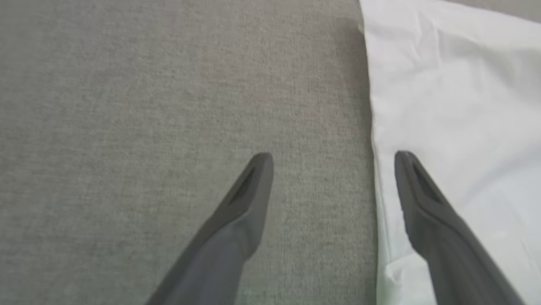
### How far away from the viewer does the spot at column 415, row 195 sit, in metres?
approx. 0.081 m

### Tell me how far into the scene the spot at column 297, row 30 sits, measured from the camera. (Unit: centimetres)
approx. 20.8 cm

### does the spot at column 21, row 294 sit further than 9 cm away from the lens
yes

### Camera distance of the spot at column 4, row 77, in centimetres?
approx. 16.5 cm

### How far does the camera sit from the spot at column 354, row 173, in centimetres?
approx. 16.2 cm

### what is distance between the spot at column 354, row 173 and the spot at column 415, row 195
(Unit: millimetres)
approx. 81 mm

